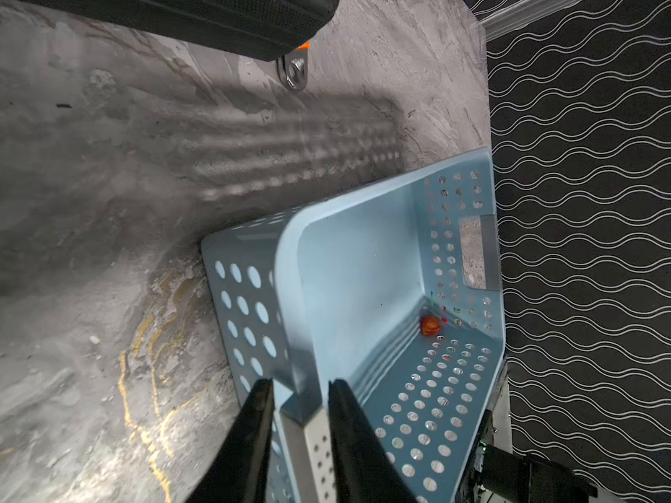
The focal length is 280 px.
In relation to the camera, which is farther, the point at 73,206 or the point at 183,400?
the point at 183,400

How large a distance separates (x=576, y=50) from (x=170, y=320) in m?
0.860

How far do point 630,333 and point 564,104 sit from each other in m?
0.456

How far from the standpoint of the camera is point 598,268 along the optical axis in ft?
2.134

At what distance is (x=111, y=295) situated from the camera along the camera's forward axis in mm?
116

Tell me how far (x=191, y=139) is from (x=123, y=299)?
83 millimetres

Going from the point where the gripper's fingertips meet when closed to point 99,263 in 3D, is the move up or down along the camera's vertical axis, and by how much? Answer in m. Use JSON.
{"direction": "up", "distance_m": 0.043}

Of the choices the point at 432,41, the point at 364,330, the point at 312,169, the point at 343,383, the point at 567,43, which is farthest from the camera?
the point at 567,43

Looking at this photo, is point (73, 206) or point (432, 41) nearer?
point (73, 206)

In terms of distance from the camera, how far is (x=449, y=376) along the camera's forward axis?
0.291 m

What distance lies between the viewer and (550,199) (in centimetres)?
68.4

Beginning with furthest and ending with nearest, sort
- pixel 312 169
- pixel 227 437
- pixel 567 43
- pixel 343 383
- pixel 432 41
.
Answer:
1. pixel 567 43
2. pixel 432 41
3. pixel 312 169
4. pixel 343 383
5. pixel 227 437

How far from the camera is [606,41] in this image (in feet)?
1.951

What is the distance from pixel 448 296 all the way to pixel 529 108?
56.8 centimetres

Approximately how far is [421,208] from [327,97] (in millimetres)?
167

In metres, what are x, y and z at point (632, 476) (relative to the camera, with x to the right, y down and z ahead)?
(0.604, 0.434, 0.667)

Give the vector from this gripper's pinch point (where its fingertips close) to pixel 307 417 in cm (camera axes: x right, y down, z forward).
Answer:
(-0.1, 1.0, 1.0)

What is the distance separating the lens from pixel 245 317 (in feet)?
0.432

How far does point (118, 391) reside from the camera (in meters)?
0.120

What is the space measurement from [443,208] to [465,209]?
0.073 ft

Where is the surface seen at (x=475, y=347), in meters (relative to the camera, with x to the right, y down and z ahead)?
(0.149, 0.096, 0.326)

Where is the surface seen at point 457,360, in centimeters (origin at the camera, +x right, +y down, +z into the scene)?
(12.3, 10.5, 31.0)

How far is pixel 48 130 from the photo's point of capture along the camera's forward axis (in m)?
0.098

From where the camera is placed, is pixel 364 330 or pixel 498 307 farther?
pixel 498 307

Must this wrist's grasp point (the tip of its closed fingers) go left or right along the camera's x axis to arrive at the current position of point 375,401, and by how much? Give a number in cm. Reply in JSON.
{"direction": "right", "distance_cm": 4.5}

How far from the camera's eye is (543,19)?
644 mm

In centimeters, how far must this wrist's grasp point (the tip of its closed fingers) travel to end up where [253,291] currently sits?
4.6
